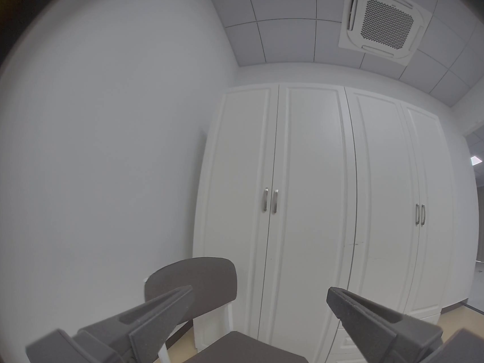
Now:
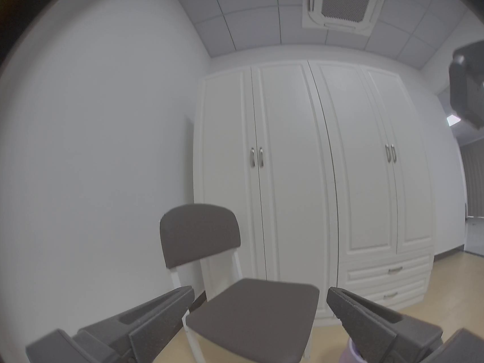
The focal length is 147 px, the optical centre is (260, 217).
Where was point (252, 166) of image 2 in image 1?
[263, 210]
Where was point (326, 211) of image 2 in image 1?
[338, 273]
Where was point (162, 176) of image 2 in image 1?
[163, 198]
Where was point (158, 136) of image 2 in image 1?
[165, 151]
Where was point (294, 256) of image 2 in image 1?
[293, 313]
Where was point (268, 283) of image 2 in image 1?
[259, 344]
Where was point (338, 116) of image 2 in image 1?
[371, 162]
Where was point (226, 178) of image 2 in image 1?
[231, 217]
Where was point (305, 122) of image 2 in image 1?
[333, 164]
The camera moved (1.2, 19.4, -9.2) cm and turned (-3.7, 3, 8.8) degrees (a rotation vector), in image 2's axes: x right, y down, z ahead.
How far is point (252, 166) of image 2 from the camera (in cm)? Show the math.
In image 1: (263, 210)
Lens distortion: small
Without the rotation = (263, 210) rotated by (3.7, -3, -8.8) degrees = (253, 201)
Shift in y = 201 - 166 = 35 px
Pixels from centre = 201 - 217 = -16 px
Depth = (focal length * move down - pixels from centre * move ahead) / shift = (147 * 19.4 - (-16) * (-9.2)) / 35 = (2851.8 - 147.2) / 35 = 2704.6 / 35 = 77.3 cm
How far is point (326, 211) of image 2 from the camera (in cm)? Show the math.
In image 1: (338, 273)
Lens distortion: too large to triangulate
Depth by eye: about 72.5 cm
